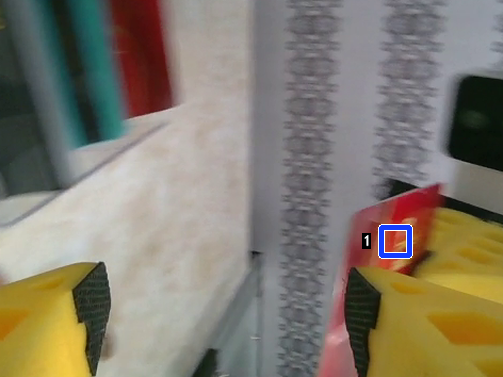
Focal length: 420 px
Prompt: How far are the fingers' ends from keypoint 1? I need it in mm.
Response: 53 mm

